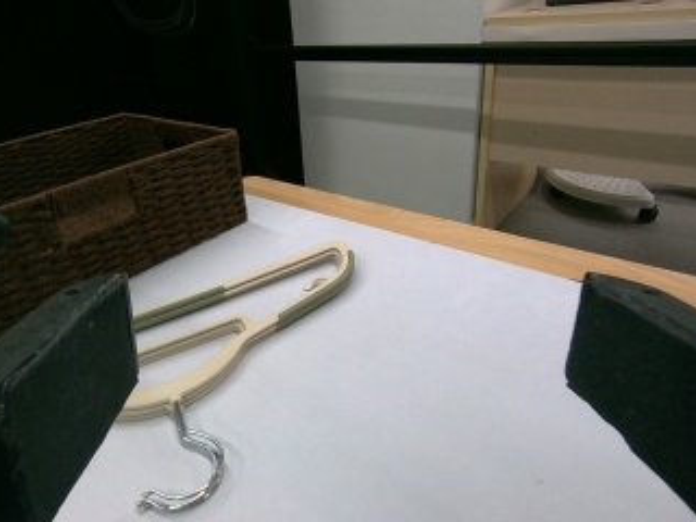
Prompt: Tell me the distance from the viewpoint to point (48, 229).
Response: about 413 mm

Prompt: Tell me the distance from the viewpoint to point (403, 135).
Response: about 1629 mm

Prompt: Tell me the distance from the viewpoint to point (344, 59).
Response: about 1319 mm

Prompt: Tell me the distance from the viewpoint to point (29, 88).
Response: about 997 mm

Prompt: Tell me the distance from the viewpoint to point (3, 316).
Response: about 400 mm

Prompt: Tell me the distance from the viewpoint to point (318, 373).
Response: about 364 mm

